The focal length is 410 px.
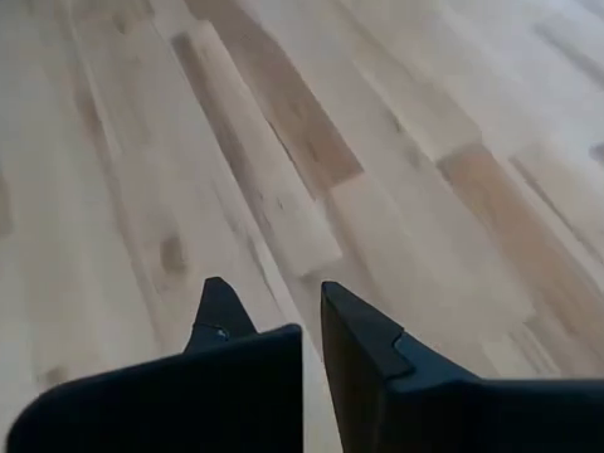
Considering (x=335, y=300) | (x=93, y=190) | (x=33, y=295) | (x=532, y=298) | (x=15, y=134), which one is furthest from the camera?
(x=15, y=134)

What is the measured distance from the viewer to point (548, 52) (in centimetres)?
31.9

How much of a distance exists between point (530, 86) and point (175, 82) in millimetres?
292

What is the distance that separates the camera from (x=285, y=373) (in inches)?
2.33

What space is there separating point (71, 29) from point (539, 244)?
0.482 m

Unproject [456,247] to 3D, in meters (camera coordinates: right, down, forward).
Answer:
(0.099, 0.013, 0.267)

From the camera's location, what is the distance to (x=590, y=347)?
0.232 metres

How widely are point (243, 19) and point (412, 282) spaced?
0.294m

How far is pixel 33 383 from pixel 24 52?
1.139ft

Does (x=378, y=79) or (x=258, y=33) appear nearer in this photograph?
(x=378, y=79)

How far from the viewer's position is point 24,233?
323 millimetres

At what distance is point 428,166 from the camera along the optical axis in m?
0.294

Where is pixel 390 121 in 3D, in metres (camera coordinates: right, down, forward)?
(0.067, -0.080, 0.315)

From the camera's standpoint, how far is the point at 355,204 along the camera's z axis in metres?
0.290

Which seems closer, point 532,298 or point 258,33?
point 532,298

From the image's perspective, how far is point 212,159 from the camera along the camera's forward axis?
32.5 cm

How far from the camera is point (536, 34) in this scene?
328mm

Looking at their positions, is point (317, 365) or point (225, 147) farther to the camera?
point (225, 147)

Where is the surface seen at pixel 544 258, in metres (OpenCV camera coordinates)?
(0.149, 0.020, 0.256)

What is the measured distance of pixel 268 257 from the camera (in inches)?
11.16

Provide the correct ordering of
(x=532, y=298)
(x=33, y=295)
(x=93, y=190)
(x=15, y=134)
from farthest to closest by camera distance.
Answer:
(x=15, y=134) → (x=93, y=190) → (x=33, y=295) → (x=532, y=298)

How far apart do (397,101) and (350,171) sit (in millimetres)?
72

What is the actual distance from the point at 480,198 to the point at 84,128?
0.334 metres
